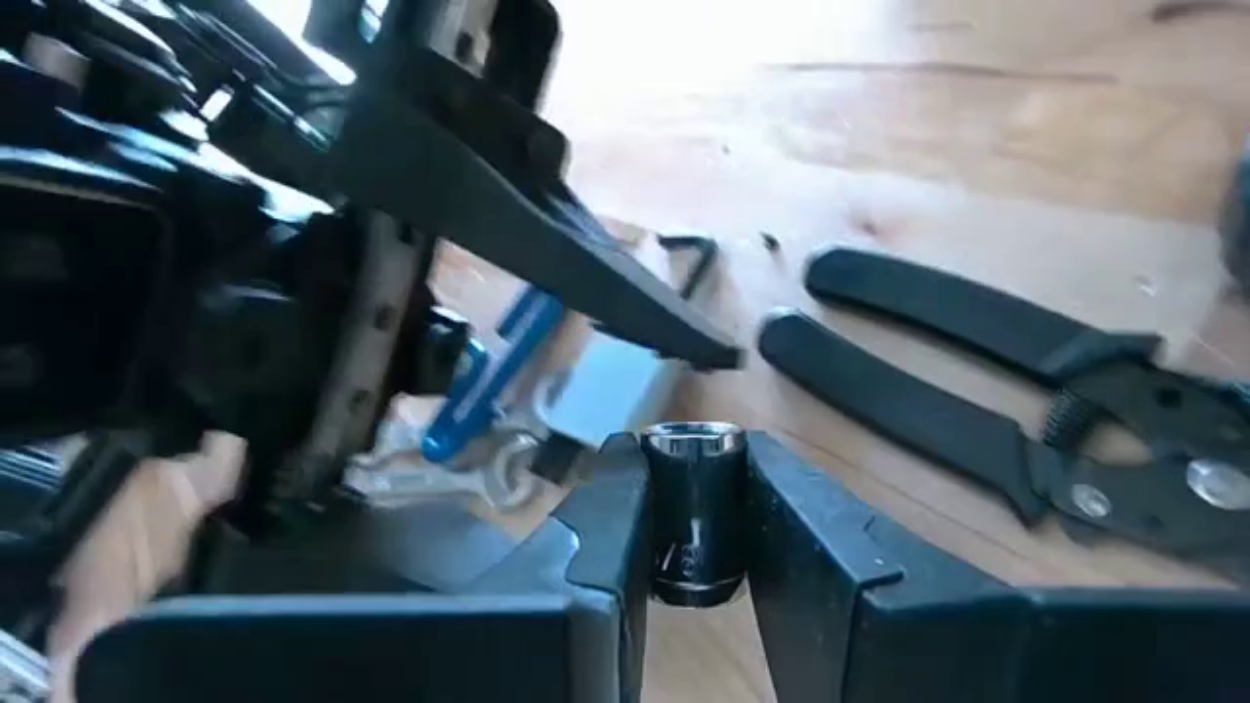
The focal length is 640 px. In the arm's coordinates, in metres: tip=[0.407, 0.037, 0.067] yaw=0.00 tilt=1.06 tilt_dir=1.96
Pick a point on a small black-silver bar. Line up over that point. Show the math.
Small black-silver bar: at (688, 512)
Spot straight below the gripper: (697, 460)
Gap right in the picture ≈ 0.004 m
Gap up in the picture ≈ -0.014 m
Picture right, in the arm's axes = (cos(yaw), sin(yaw)) = (cos(0.00), sin(0.00)) = (1.000, 0.000)
Picture up, in the arm's axes = (-sin(yaw), cos(yaw)) = (0.000, 1.000)
Move = gap right * picture right + gap up * picture up = 0.004 * (1.000, 0.000) + (-0.014) * (0.000, 1.000) = (0.004, -0.014) m
Goal = tip + move = (0.407, 0.037) + (0.004, -0.014) = (0.411, 0.023) m
Distance to move = sqrt(0.004^2 + (-0.014)^2) = 0.015 m
Lined up to begin with (within 0.02 m)? 0.015 < 0.02, so yes
